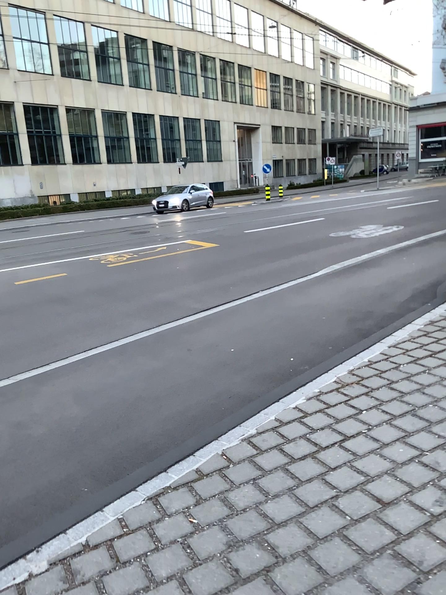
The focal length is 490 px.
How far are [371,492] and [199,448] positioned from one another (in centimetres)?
108

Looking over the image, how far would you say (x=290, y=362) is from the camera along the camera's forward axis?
14.0ft

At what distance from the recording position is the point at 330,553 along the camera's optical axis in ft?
6.78

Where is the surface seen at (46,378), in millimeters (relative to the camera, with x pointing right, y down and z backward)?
(-1625, 813, -4562)

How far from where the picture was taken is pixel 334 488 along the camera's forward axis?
2488mm

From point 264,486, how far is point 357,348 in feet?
6.99

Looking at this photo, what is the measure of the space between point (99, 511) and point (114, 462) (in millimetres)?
446

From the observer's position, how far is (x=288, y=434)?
3.09m

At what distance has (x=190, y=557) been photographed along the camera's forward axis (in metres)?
2.15

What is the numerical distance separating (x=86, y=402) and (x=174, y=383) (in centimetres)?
71

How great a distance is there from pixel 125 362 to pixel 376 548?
3.11m

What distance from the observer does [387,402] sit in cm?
332

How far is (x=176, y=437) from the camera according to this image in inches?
126

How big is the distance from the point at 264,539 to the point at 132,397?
194 cm

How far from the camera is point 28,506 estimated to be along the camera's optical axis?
264 cm

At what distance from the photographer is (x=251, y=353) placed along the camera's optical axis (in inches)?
180

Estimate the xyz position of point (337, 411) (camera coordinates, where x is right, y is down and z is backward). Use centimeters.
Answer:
(77, 81, -331)

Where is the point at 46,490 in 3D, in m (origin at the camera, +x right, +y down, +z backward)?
(-0.99, 1.12, -2.77)
